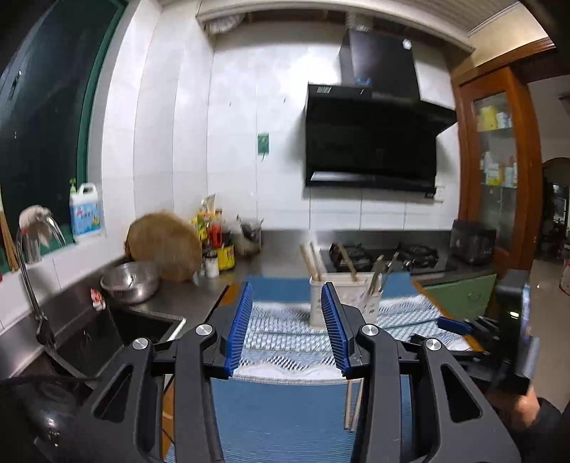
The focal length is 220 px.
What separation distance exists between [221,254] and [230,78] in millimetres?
1145

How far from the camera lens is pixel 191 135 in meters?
1.04

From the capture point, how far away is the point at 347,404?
1.019 ft

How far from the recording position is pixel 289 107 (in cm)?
121.7

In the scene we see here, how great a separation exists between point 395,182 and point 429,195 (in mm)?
332

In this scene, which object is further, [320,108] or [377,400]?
[320,108]

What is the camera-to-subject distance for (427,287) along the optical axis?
0.87m

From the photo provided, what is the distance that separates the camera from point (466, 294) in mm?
881

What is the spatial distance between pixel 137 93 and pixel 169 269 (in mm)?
944

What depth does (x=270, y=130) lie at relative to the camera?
125.4cm

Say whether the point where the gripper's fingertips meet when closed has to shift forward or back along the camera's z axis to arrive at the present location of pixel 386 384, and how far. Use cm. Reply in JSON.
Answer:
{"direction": "back", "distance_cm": 7.8}

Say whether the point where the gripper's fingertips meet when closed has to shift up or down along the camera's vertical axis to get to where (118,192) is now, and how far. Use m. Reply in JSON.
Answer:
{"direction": "up", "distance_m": 0.214}

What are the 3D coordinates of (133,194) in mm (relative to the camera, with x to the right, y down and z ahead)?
(-792, -183, 917)

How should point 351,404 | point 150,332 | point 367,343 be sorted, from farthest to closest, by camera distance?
point 150,332 → point 351,404 → point 367,343

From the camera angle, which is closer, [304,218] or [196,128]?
[196,128]

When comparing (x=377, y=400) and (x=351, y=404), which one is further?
(x=351, y=404)

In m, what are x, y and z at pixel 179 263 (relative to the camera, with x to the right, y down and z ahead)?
(-0.455, 0.137, 0.843)

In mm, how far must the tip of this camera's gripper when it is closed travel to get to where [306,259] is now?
456

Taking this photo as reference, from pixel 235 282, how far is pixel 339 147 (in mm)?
922

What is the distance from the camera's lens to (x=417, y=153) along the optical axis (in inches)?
45.81

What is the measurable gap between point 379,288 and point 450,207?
1283 mm

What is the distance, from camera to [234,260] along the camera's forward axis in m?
1.06

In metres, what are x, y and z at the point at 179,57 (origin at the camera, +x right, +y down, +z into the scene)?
(-0.558, -0.890, 0.758)

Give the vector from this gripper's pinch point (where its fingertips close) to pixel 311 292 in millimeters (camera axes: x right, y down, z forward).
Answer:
(61, 124, 416)

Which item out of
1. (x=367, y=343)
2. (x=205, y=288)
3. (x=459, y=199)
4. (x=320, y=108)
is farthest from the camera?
(x=459, y=199)

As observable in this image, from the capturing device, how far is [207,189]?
4.396 feet

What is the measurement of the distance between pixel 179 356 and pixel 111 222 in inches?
40.78
